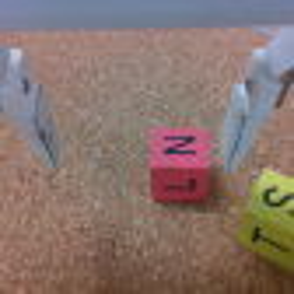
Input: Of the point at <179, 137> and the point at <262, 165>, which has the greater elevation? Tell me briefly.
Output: The one that's higher is the point at <179, 137>.
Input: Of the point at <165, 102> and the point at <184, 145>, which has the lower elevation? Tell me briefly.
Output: The one that's lower is the point at <165, 102>.
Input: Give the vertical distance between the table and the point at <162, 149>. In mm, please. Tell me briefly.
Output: Measured up from the table, the point at <162, 149> is at 35 millimeters.
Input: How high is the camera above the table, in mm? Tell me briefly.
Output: The lens's height over the table is 199 millimeters.
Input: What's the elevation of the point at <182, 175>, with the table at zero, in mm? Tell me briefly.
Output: Measured up from the table, the point at <182, 175> is at 27 millimeters.
